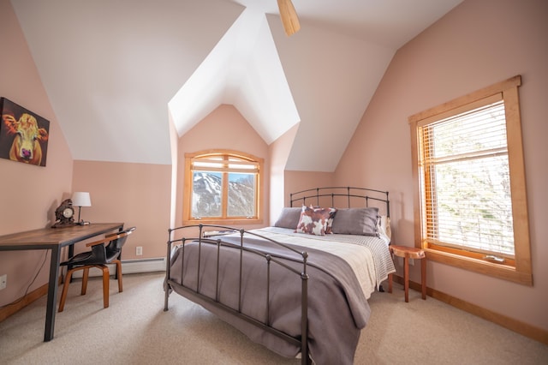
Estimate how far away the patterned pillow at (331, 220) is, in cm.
280.3
